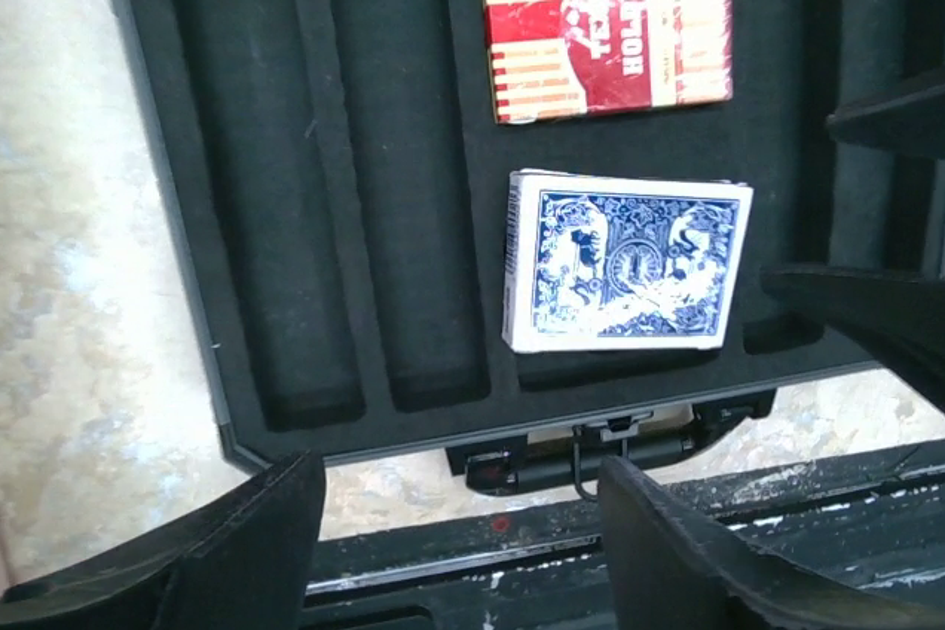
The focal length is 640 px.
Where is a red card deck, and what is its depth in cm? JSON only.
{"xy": [587, 55], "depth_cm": 23.0}
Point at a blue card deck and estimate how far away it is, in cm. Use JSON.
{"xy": [621, 244], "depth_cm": 24.2}
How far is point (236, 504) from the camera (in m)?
0.106
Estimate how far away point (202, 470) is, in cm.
31.1
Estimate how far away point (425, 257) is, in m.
0.269
